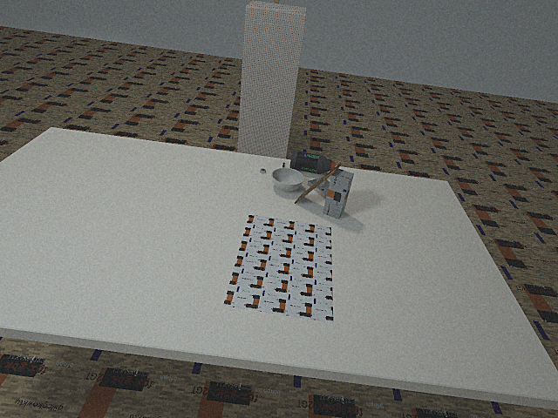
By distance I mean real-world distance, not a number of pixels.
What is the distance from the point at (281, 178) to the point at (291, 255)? 0.316 meters
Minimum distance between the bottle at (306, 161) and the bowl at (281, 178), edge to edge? 0.044 meters
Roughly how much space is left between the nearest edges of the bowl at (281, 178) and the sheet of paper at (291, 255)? 0.115 meters
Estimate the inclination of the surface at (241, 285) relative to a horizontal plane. 0 degrees
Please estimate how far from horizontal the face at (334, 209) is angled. 90 degrees
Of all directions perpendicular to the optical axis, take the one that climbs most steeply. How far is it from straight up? 35 degrees
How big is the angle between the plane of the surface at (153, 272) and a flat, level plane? 0 degrees
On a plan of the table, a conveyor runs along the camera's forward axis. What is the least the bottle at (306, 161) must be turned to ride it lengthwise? 84 degrees
